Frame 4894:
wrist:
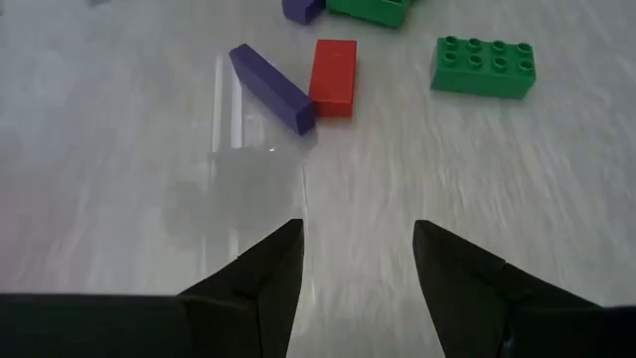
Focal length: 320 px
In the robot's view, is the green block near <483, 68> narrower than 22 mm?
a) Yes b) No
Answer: b
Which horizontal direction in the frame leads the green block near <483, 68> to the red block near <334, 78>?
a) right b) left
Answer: b
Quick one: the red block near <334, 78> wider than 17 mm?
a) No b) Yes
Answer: b
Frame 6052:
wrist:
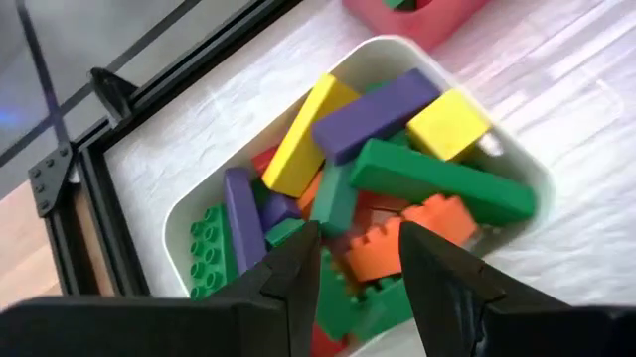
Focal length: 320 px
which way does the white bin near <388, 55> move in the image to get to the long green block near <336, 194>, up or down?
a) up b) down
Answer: b
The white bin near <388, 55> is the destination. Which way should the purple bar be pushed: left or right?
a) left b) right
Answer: b
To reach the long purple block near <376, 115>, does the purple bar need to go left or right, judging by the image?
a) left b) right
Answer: b
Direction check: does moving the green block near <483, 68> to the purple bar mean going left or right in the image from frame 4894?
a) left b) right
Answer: a
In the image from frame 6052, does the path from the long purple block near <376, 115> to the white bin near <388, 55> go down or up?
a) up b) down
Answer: a
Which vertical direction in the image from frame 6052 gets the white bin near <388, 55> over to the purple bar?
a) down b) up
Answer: a
